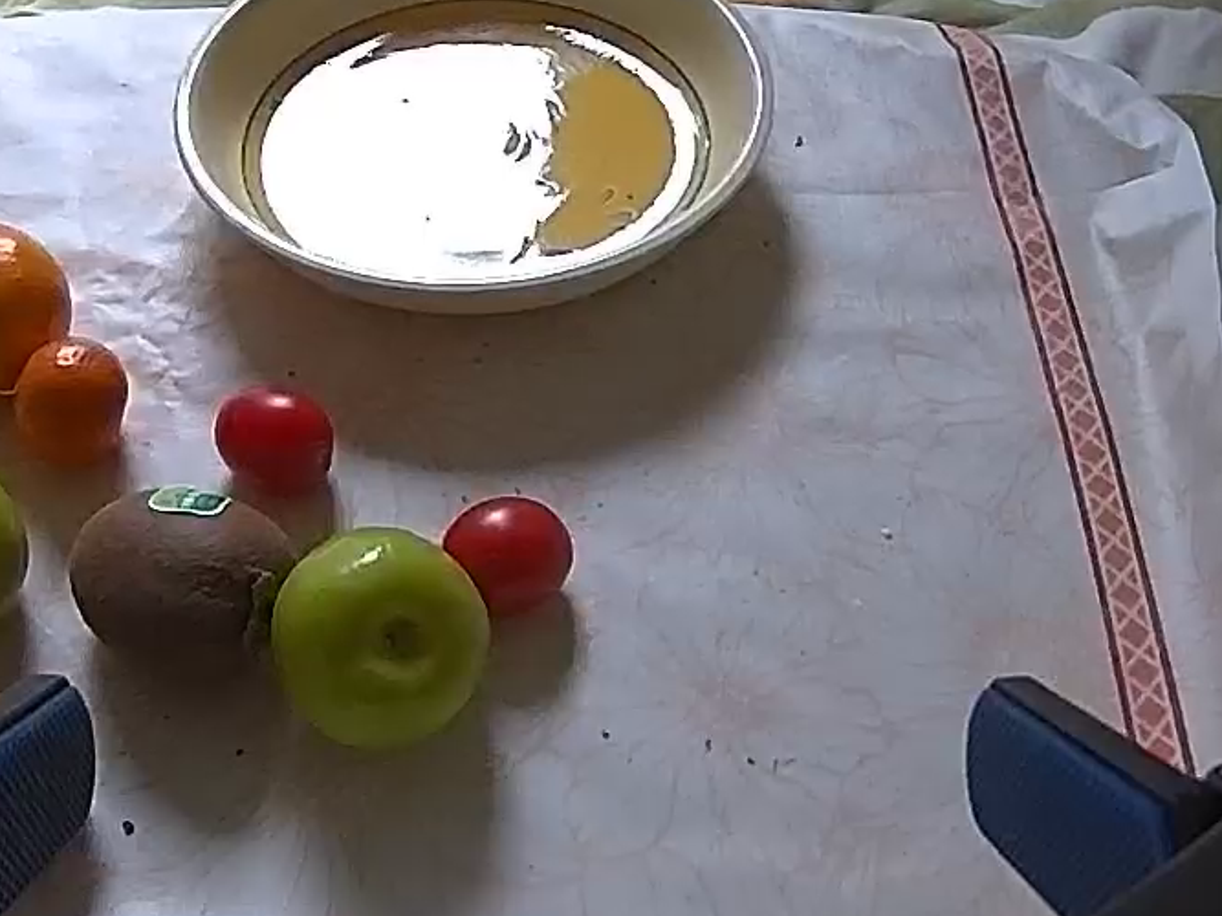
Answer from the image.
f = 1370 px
For my lab report, what is the width of the green apple at (383,625)?
5 centimeters.

The red tomato at (515,550) or the bowl, which one's closer?
The red tomato.

